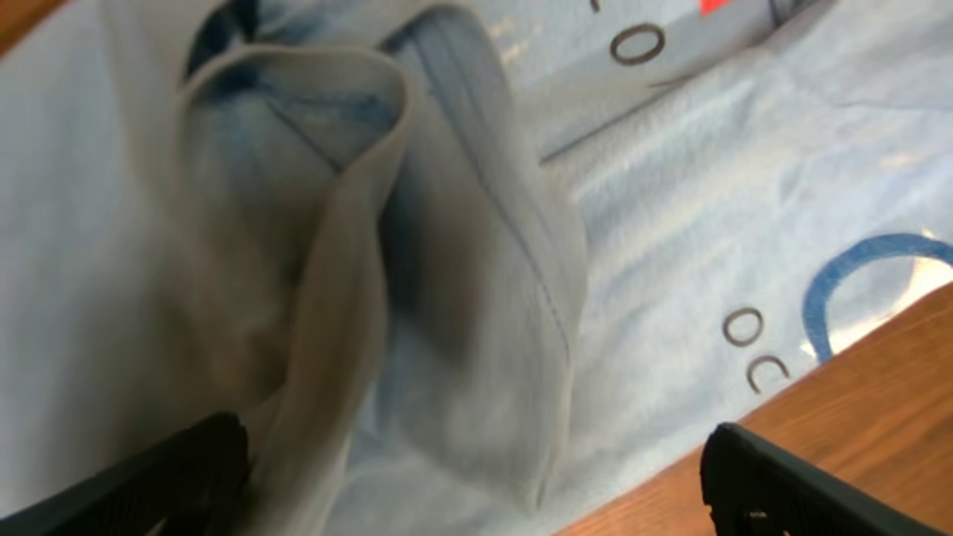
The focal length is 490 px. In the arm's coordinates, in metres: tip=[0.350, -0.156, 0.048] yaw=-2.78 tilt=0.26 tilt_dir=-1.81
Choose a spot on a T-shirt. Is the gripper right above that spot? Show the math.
T-shirt: pixel (448, 298)
Going straight down, the gripper lands at: (461, 390)
Gap right in the picture ≈ -0.003 m
Gap up in the picture ≈ 0.021 m
Picture right, in the arm's axes = (cos(yaw), sin(yaw)) = (cos(-2.78), sin(-2.78)) = (-0.935, -0.354)
Picture up, in the arm's axes = (-sin(yaw), cos(yaw)) = (0.354, -0.935)
Move = gap right × picture right + gap up × picture up = -0.003 × (-0.935, -0.354) + 0.021 × (0.354, -0.935) = (0.010, -0.019) m
Goal = tip + move = (0.350, -0.156) + (0.010, -0.019) = (0.360, -0.175) m
Length of the move = √(0.010² + (-0.019)²) = 0.021 m
Lined up (within 0.02 m)? 0.021 ≥ 0.02, so no
